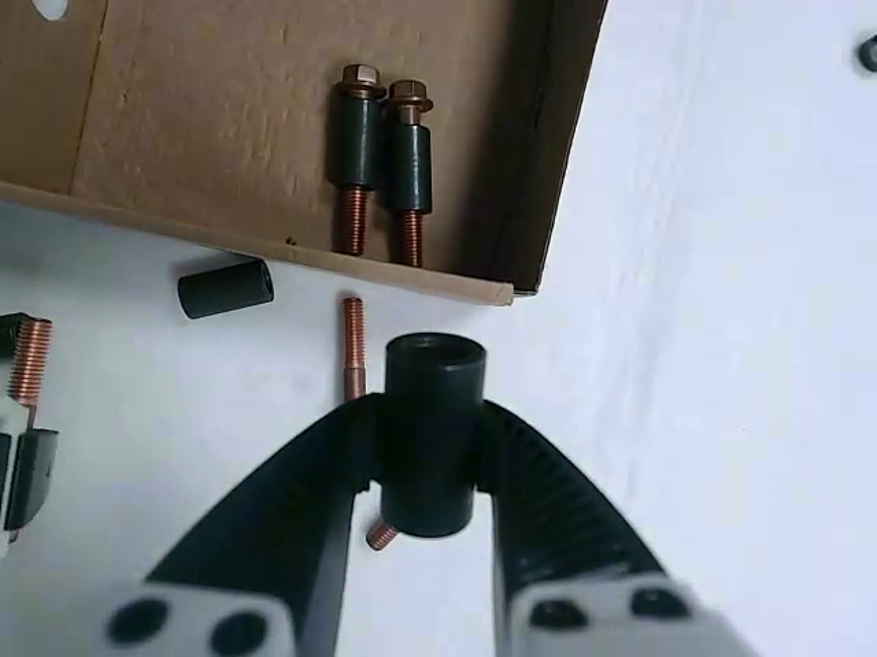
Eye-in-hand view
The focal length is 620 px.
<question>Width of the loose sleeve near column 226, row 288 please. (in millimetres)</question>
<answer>18 mm</answer>
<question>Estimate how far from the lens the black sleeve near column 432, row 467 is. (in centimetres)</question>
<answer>12.7 cm</answer>
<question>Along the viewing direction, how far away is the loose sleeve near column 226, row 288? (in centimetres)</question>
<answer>24.3 cm</answer>
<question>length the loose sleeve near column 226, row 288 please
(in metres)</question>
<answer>0.036 m</answer>
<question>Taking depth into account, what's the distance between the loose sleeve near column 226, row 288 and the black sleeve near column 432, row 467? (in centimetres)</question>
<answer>14.9 cm</answer>
